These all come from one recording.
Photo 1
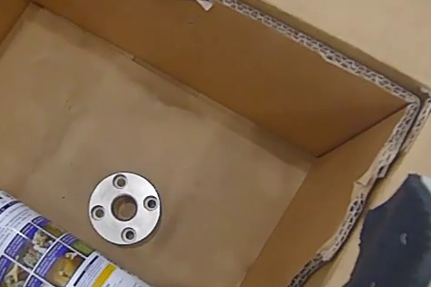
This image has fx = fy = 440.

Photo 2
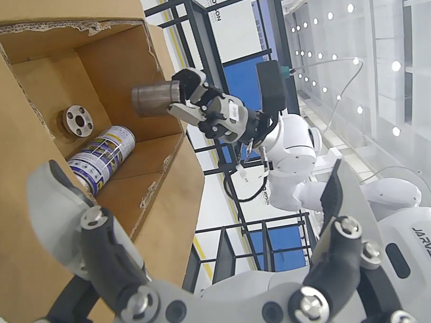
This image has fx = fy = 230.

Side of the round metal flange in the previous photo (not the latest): left.
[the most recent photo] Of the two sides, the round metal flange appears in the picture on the left.
